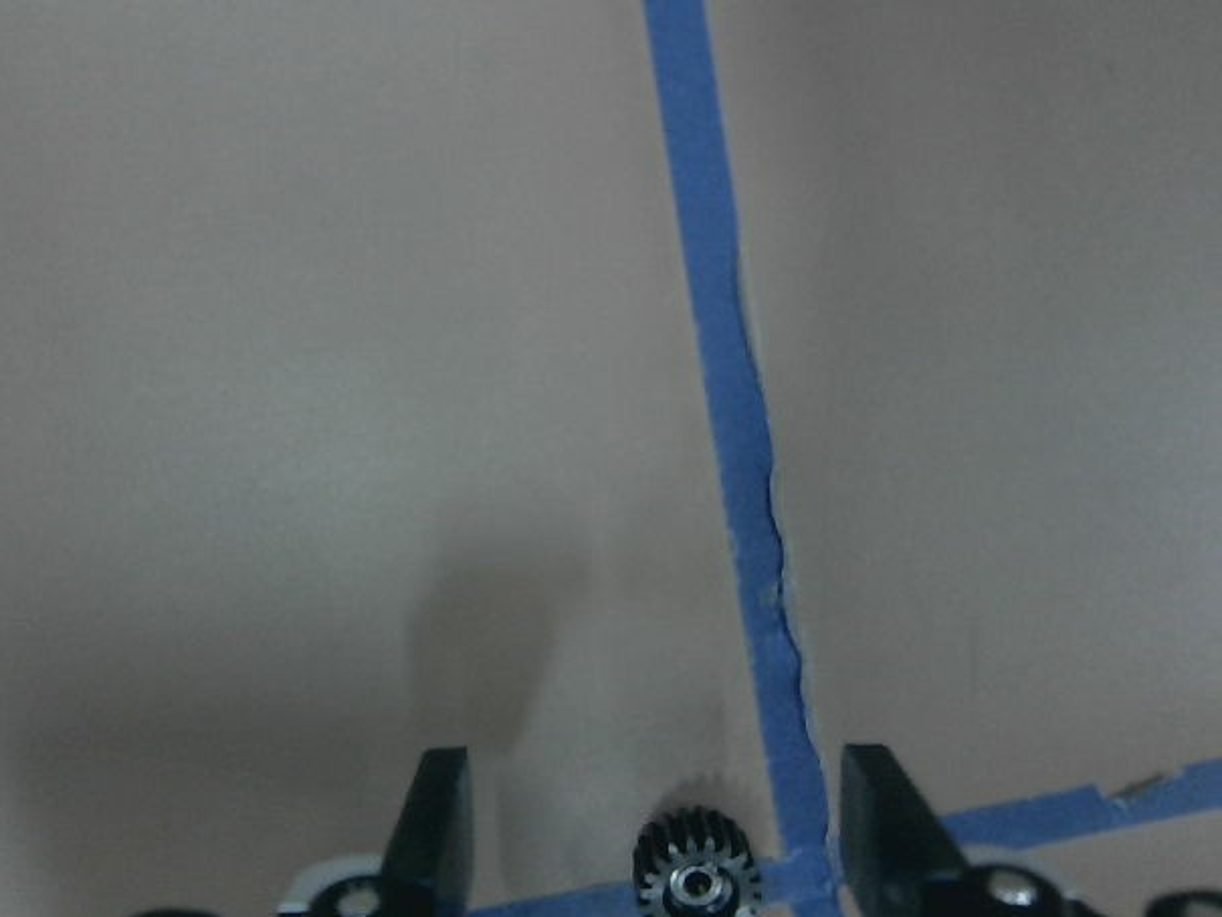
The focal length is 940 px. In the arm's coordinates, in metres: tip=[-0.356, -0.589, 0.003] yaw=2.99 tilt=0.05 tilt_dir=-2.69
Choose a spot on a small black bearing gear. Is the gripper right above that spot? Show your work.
Small black bearing gear: at (695, 879)
Where the gripper would land: (648, 770)
Offset right in the picture ≈ 0.008 m
Offset up in the picture ≈ -0.018 m
Picture right, in the arm's axes = (cos(yaw), sin(yaw)) = (cos(2.99), sin(2.99)) = (-0.989, 0.151)
Picture up, in the arm's axes = (-sin(yaw), cos(yaw)) = (-0.151, -0.989)
Move = offset right × picture right + offset up × picture up = 0.008 × (-0.989, 0.151) + (-0.018) × (-0.151, -0.989) = (-0.005, 0.019) m
New position = tip + move = (-0.356, -0.589) + (-0.005, 0.019) = (-0.361, -0.570) m
Distance to move = √((-0.005)² + 0.019²) = 0.01965 m
Lined up (within 0.02 m)? 0.01965 < 0.02, so yes
